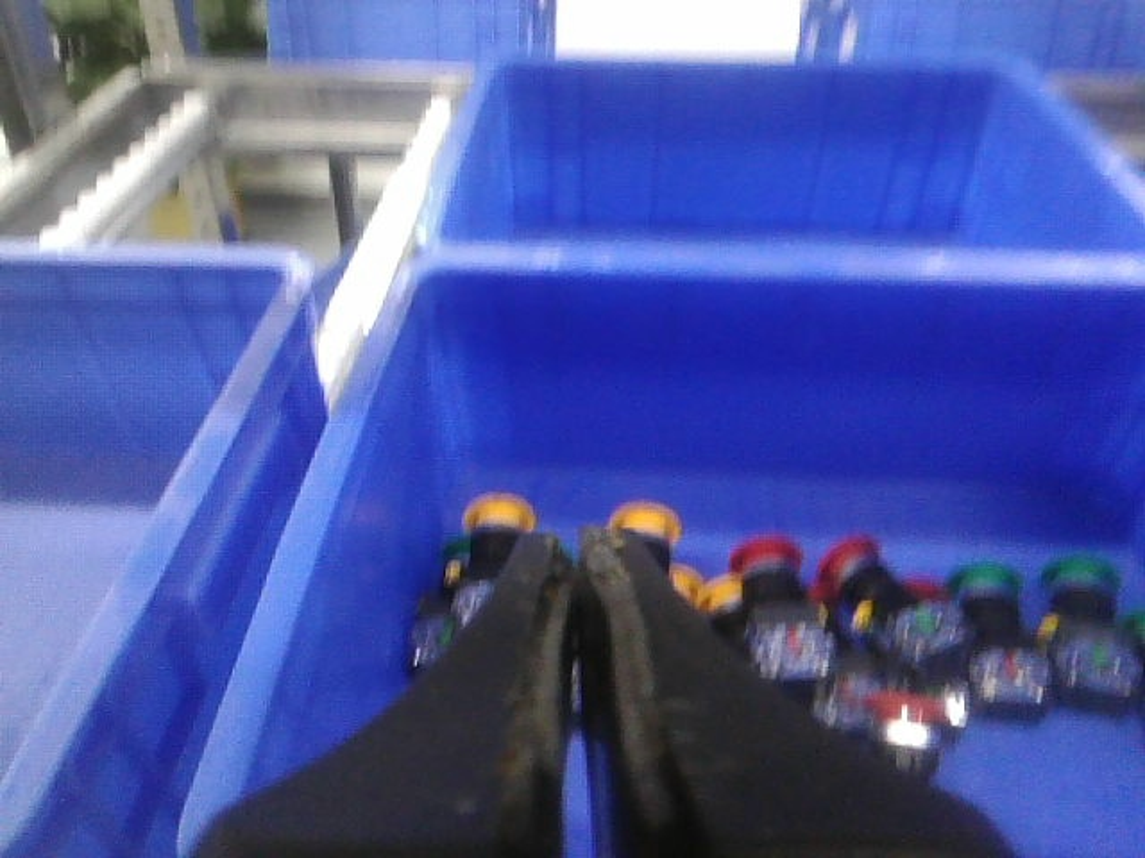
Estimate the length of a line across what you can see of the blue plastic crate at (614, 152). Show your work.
Physical span ≈ 14.9 cm
Edges: (783, 239), (785, 67)
Apparent span = √((785 - 783)² + (239 - 67)²) = 172 px
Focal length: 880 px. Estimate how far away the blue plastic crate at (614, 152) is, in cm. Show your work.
Distance from the camera = focal length × physical span / apparent span = 880 × 14.9 / 172 = 76.2 cm
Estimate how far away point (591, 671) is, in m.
0.108
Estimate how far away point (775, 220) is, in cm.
79.3
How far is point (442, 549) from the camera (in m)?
0.520
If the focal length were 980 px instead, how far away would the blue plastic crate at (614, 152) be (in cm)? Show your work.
Distance from the camera = focal length × physical span / apparent span = 980 × 14.9 / 172 = 84.9 cm
